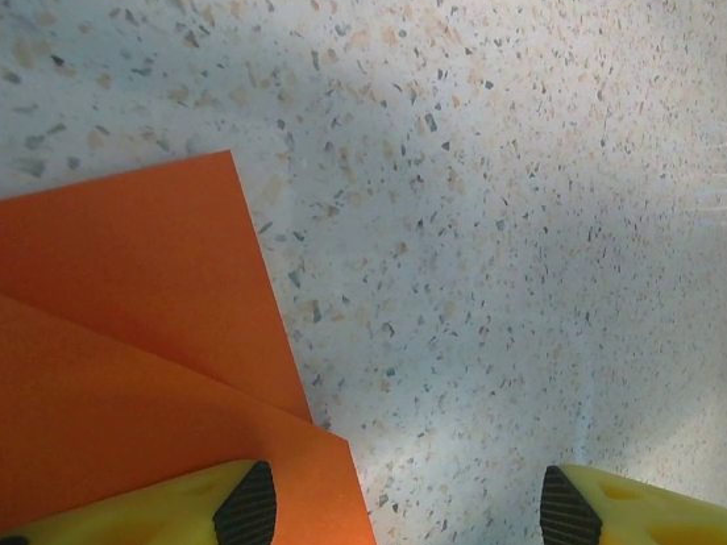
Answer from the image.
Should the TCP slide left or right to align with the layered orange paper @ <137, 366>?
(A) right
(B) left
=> B
